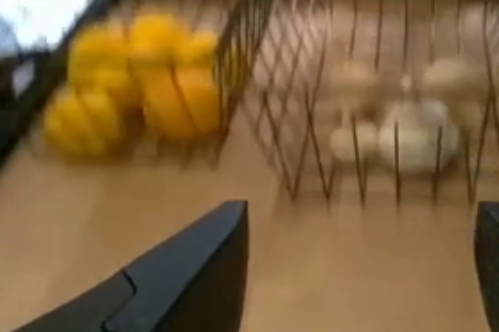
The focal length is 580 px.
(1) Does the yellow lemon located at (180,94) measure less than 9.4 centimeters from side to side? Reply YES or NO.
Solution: YES
